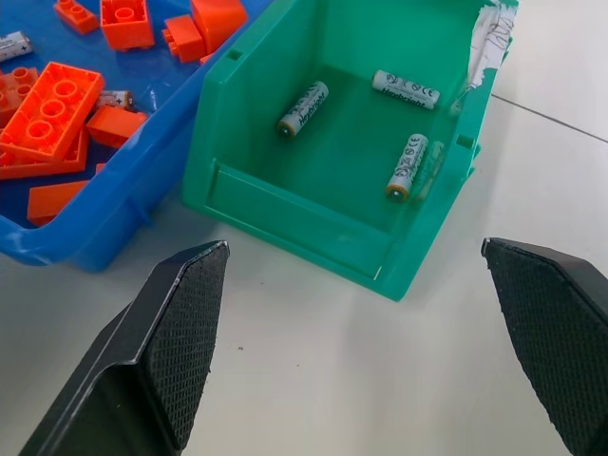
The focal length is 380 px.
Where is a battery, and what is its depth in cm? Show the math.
Position in the image: (402, 89)
Endpoints: (373, 78), (436, 101)
Apparent size = sqrt((436 - 373)^2 + (101 - 78)^2) = 67 px
Physical size: about 4.9 cm
Depth = focal length * physical size / apparent size = 380 * 4.9 / 67 = 27.8 cm
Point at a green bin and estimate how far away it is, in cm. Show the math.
Position in the image: (275, 190)
Endpoints: (225, 52), (471, 165)
Apparent size = sqrt((471 - 225)^2 + (165 - 52)^2) = 271 px
Physical size: about 12.6 cm
Depth = focal length * physical size / apparent size = 380 * 12.6 / 271 = 17.7 cm
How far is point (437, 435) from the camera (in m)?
0.176
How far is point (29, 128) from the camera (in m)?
0.201
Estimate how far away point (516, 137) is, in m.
0.284
